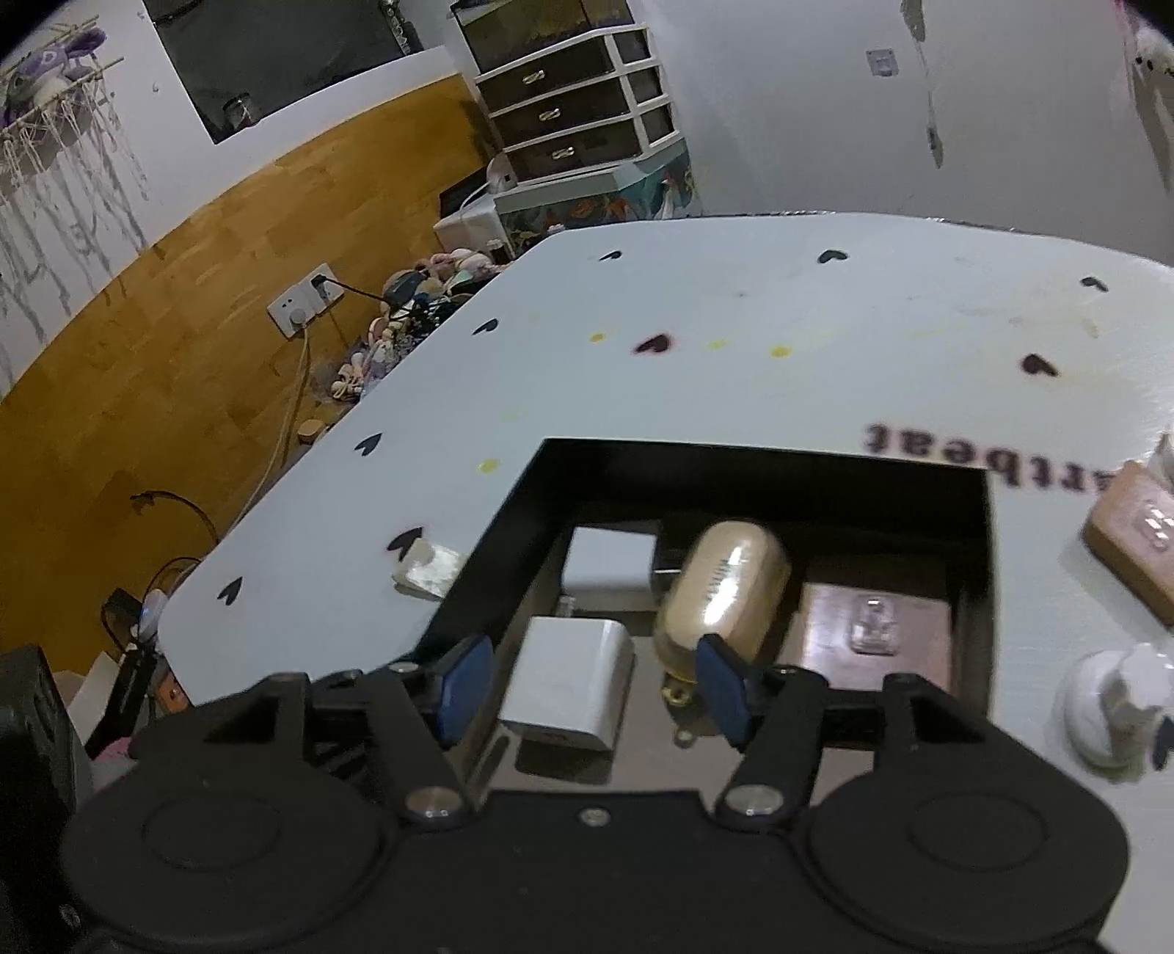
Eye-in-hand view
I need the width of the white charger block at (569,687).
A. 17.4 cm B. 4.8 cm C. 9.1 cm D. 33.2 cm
B
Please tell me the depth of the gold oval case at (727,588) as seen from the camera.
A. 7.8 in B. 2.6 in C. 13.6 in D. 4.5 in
A
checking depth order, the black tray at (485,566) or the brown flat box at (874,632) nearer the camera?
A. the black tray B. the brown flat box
B
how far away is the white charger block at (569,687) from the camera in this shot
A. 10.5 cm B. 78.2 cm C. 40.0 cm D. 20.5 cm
D
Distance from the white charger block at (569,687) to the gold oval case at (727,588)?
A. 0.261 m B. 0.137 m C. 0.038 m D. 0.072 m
D
